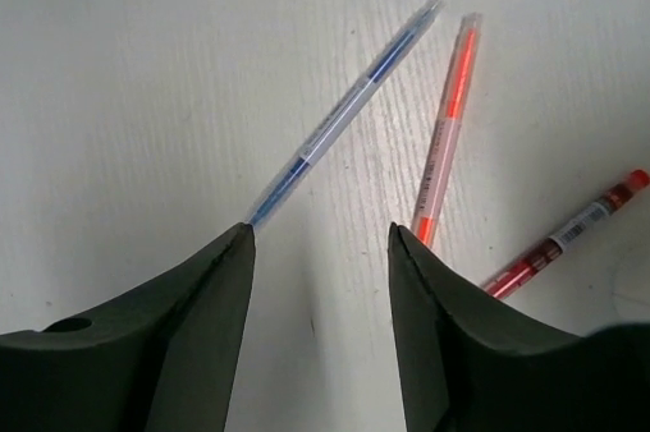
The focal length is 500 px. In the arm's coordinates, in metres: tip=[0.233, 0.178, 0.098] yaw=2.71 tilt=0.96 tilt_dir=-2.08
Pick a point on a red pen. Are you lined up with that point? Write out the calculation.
Red pen: pixel (568, 234)
Going straight down, the gripper lands at: (306, 229)
Error right in the picture ≈ 0.124 m
Error up in the picture ≈ -0.002 m
Picture right, in the arm's axes = (cos(yaw), sin(yaw)) = (cos(2.71), sin(2.71)) = (-0.908, 0.418)
Picture up, in the arm's axes = (-sin(yaw), cos(yaw)) = (-0.418, -0.908)
Move = error right × picture right + error up × picture up = 0.124 × (-0.908, 0.418) + (-0.002) × (-0.418, -0.908) = (-0.112, 0.054) m
Target = tip + move = (0.233, 0.178) + (-0.112, 0.054) = (0.121, 0.232) m
Distance to move = √((-0.112)² + 0.054²) = 0.124 m
Lined up (within 0.02 m)? 0.124 ≥ 0.02, so no
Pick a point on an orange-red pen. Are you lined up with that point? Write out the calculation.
Orange-red pen: pixel (445, 129)
Going straight down, the gripper lands at: (306, 229)
Error right in the picture ≈ 0.064 m
Error up in the picture ≈ 0.047 m
Picture right, in the arm's axes = (cos(yaw), sin(yaw)) = (cos(2.71), sin(2.71)) = (-0.908, 0.418)
Picture up, in the arm's axes = (-sin(yaw), cos(yaw)) = (-0.418, -0.908)
Move = error right × picture right + error up × picture up = 0.064 × (-0.908, 0.418) + 0.047 × (-0.418, -0.908) = (-0.078, -0.016) m
Target = tip + move = (0.233, 0.178) + (-0.078, -0.016) = (0.155, 0.162) m
Distance to move = √((-0.078)² + (-0.016)²) = 0.080 m
Lined up (within 0.02 m)? 0.080 ≥ 0.02, so no
